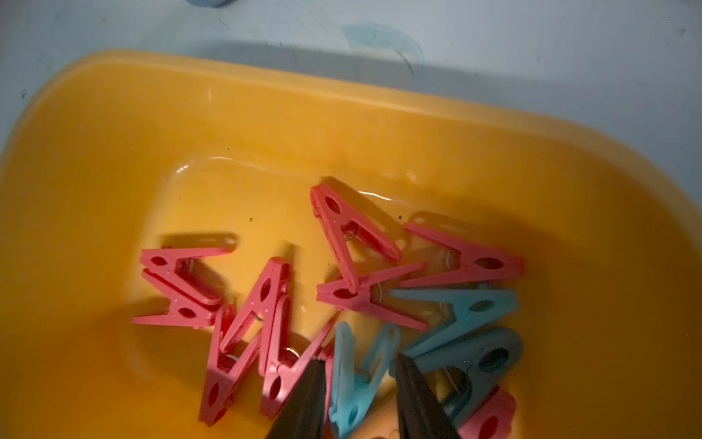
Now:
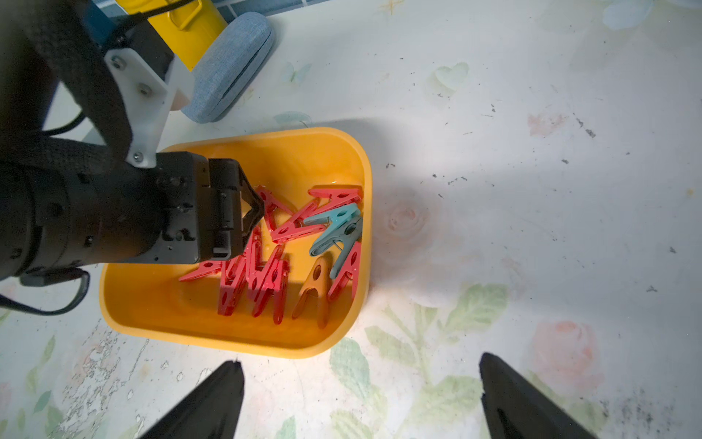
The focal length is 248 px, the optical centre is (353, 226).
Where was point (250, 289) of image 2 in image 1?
[266, 397]
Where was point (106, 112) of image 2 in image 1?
moved
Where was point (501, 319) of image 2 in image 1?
out of view
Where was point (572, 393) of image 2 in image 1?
out of view
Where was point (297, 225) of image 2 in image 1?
[373, 290]
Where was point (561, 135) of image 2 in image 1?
out of view
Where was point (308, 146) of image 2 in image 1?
[476, 155]
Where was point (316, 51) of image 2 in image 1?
out of view
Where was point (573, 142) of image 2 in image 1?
out of view
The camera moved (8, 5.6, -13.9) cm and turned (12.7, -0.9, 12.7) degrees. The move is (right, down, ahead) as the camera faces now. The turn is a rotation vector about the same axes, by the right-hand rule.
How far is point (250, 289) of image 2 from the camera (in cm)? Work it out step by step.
Same point in image 1: (266, 397)
Lens distortion: small, but non-square pixels can throw off triangulation
Depth by eye ≈ 24.6 cm
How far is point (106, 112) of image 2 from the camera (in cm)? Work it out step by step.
Same point in image 1: it moved, so can't triangulate
Depth by eye ≈ 9.7 cm
